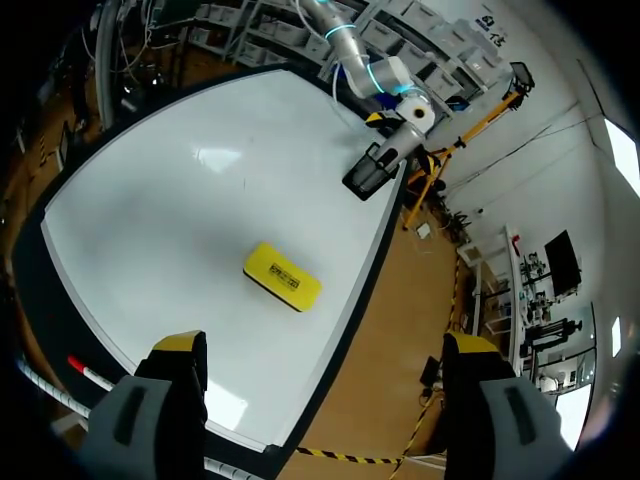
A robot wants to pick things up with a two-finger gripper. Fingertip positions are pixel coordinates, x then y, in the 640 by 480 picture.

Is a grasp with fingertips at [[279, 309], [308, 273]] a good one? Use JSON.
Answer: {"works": true}

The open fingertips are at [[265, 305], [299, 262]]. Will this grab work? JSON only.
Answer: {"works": true}

